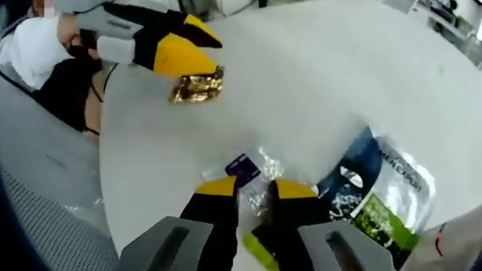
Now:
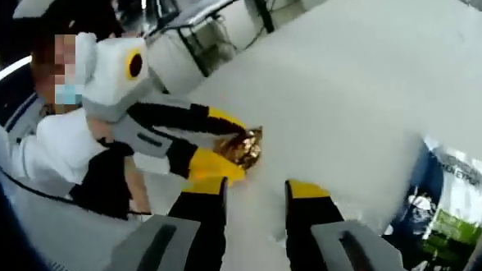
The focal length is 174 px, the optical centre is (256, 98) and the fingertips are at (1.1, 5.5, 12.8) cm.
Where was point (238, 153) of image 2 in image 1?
[201, 85]
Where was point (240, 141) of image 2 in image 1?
[204, 77]
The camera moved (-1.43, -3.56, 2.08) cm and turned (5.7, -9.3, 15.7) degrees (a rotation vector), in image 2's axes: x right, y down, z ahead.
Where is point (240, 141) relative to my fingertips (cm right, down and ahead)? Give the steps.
Same point in image 1: (204, 77)
Lens distortion: small
With the camera's turn undone = (204, 77) rotated by (-5.7, 9.3, -15.7) degrees = (232, 105)
Disparity in y = 105 - 141 = -36 px
Pixels from centre = 105 - 98 = 7 px
Depth = (focal length * move down - pixels from centre * move ahead) / disparity = (174 * (-3.56) - 7 * 2.08) / (-36) = (-619.44 - 14.56) / (-36) = -634 / (-36) = 17.6 cm
Right of the camera = (x - centre x) * depth / focal length = (240 - 256) * 17.6 / 174 = -1.6 cm
Down from the camera = (y - centre y) * depth / focal length = (141 - 98) * 17.6 / 174 = 4.3 cm
From the fingertips = (right, down, depth) - fingertips = (-1.6, 4.3, 17.6) - (1.1, 5.5, 12.8) = (-2.7, -1.2, 4.8) cm
Between the fingers? no
